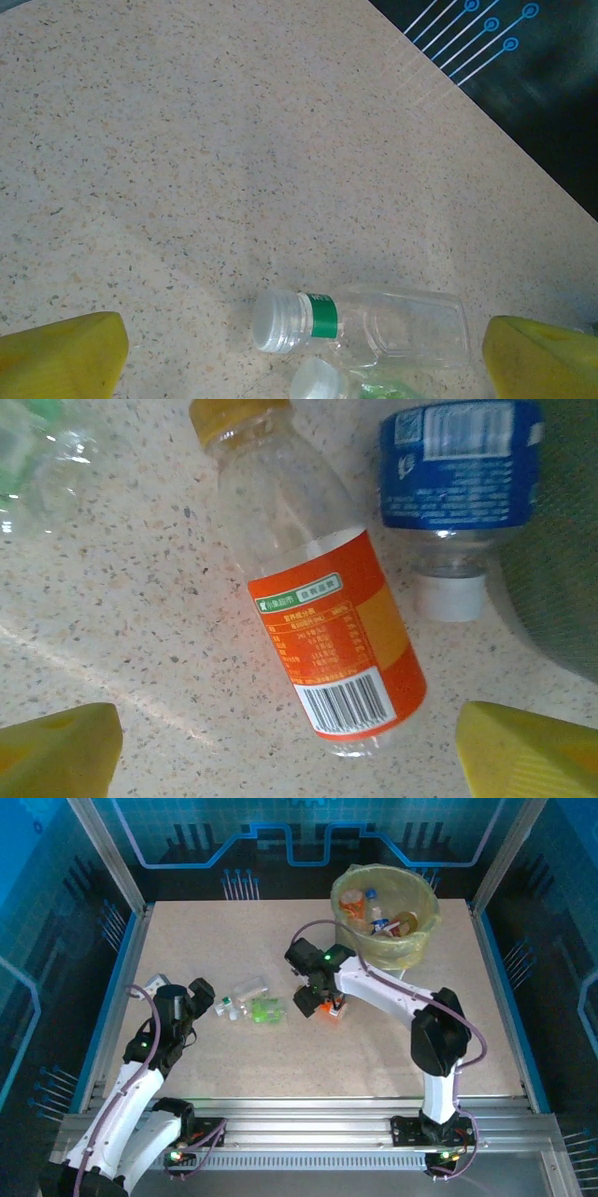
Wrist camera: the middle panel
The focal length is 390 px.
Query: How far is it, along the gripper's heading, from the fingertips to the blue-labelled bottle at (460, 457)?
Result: approximately 7.9 centimetres
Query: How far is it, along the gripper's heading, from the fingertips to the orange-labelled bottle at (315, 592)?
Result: approximately 5.9 centimetres
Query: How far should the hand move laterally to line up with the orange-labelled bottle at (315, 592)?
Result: right: 1.1 centimetres
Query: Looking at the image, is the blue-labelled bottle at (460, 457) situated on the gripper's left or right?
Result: right
